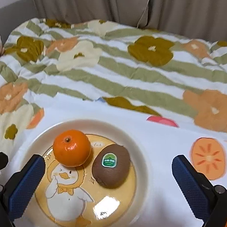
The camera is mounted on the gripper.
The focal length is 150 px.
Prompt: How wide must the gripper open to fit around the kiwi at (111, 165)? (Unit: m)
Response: 0.049 m

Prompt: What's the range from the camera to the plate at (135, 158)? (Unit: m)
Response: 0.214 m

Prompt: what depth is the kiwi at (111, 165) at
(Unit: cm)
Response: 18.5 cm

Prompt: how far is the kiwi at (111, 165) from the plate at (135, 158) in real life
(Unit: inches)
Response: 1.8 in

